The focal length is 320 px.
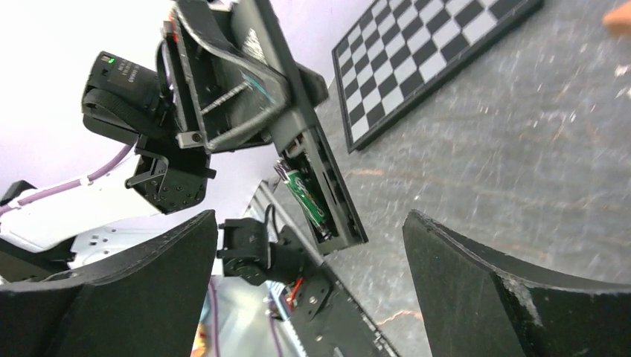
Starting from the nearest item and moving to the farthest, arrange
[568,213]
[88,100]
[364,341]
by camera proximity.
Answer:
1. [88,100]
2. [568,213]
3. [364,341]

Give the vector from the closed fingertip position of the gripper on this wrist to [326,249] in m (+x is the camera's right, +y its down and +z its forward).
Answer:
(0.008, 0.019, 0.015)

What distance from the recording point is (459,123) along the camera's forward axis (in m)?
0.400

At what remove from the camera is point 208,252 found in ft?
0.441

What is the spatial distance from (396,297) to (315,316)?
148 mm

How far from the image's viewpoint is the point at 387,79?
20.29 inches

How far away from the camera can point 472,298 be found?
0.281ft

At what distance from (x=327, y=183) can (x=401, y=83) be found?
0.381 metres

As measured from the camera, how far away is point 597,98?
29.0cm

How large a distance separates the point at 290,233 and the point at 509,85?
42.1 cm

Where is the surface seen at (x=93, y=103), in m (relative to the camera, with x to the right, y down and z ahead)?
(-0.174, -0.060, 0.251)

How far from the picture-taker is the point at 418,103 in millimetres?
460

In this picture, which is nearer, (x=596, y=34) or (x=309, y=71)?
(x=309, y=71)

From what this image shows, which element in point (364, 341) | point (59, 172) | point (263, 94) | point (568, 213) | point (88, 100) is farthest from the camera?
point (59, 172)

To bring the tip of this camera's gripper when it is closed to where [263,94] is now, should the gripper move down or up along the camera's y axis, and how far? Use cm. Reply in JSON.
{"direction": "up", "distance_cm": 6.1}

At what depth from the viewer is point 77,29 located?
1.815 feet

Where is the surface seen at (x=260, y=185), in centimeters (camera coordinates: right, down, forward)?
(-13.4, 1.5, 81.2)

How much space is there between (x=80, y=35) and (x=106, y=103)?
436 millimetres

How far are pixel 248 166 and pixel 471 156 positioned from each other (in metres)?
0.538

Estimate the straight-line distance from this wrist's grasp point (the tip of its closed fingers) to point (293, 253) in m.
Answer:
0.401

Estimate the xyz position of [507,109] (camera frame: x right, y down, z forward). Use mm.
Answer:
(216, -78, 356)

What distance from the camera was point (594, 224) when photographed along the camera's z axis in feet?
0.853

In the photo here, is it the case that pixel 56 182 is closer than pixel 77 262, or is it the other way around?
pixel 77 262

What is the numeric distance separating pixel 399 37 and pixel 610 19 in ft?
0.945

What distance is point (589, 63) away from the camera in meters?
0.305

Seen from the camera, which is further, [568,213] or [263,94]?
[568,213]

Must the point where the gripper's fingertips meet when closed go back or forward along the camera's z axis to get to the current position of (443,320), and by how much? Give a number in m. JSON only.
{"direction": "back", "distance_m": 0.045}
